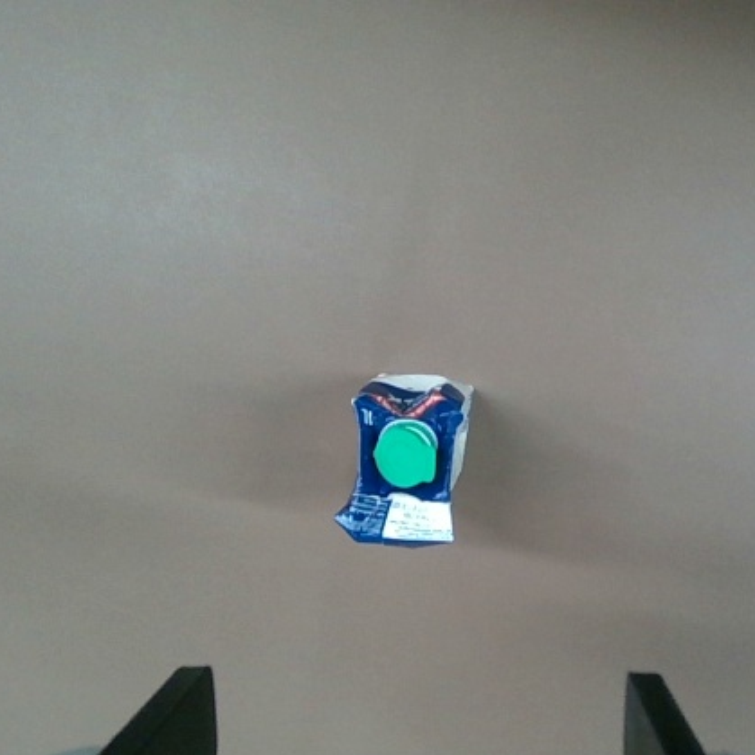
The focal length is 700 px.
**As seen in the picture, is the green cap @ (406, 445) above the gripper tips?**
yes

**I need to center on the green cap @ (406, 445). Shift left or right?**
left

